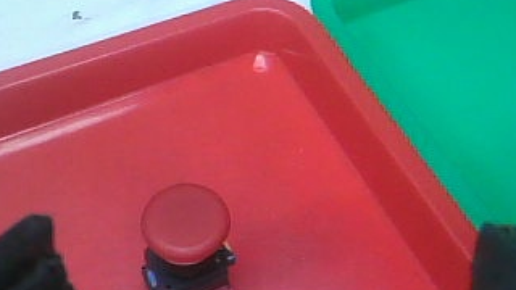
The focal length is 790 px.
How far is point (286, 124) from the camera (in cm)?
47.1
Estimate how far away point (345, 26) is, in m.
0.53
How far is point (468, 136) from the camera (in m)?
0.48
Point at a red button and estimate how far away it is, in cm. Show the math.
Position in the image: (187, 219)
Opposite edges: (142, 224), (229, 224)
Size in pixels = 229 - 142 = 87 px
Actual size ≈ 3.7 cm
Depth = focal length * actual size / size in pixels = 790 * 3.7 / 87 = 33.6 cm
